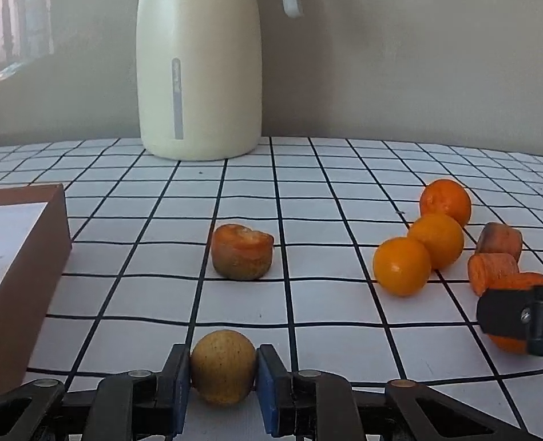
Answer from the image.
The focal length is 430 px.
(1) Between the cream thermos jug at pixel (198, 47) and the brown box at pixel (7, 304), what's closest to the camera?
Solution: The brown box
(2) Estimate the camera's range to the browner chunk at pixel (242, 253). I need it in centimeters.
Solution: 23 cm
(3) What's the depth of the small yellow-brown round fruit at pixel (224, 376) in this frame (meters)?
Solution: 0.13 m
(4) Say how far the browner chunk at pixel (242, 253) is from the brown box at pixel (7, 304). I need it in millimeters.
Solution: 123 mm
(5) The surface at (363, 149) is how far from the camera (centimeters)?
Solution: 49 cm
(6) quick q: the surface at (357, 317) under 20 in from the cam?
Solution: Yes
